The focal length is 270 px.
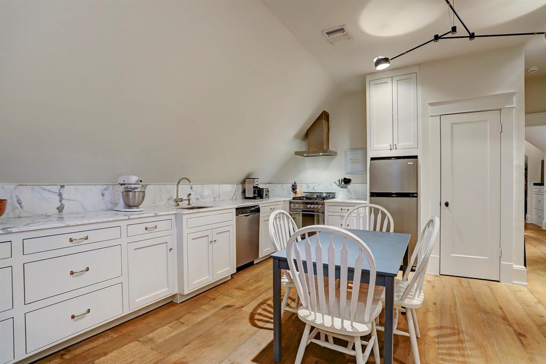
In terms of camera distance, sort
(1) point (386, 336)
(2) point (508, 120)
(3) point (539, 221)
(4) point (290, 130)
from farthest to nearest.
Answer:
(3) point (539, 221)
(4) point (290, 130)
(2) point (508, 120)
(1) point (386, 336)

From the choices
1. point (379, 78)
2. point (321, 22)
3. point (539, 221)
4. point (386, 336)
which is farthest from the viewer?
point (539, 221)

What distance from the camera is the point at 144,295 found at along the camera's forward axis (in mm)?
2387

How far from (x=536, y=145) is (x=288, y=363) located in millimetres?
7691

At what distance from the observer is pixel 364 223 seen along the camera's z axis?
303 centimetres

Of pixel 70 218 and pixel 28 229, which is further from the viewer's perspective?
pixel 70 218

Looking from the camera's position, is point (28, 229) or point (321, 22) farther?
point (321, 22)

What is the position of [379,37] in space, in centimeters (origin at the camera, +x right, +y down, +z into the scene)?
(115, -155, 285)

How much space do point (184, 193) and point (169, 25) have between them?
81.3 inches

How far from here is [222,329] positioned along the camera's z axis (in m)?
2.19

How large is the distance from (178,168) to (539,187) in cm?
831

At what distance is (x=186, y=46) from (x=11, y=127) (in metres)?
1.40

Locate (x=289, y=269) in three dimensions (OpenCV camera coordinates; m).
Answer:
(0.10, 0.52, 1.56)

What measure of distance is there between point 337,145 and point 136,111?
3383mm

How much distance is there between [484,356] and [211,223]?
255 centimetres

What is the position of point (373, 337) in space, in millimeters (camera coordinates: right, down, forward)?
(604, 935, 1600)

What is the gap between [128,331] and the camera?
7.06ft

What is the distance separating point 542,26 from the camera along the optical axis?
8.79 feet

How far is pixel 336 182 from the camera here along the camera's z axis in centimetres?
471

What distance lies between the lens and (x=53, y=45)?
1687 mm

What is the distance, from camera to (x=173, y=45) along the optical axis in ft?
7.15

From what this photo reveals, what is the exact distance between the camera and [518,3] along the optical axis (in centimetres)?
231

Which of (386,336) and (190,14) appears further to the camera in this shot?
(190,14)
